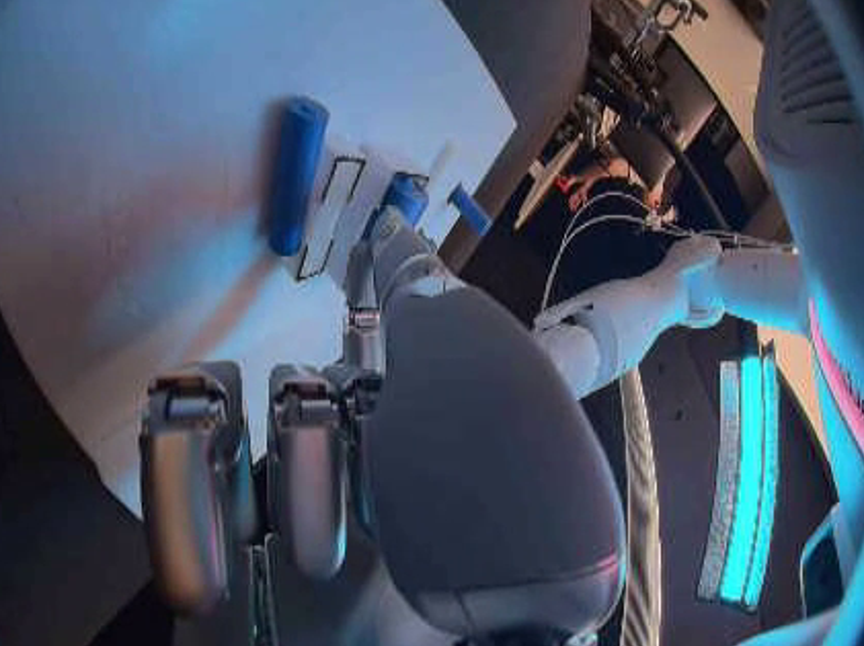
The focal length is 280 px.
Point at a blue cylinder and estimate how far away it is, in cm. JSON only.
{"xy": [304, 122], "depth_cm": 7.4}
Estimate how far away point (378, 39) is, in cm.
8.4
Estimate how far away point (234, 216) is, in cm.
9.0
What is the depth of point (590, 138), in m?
1.054
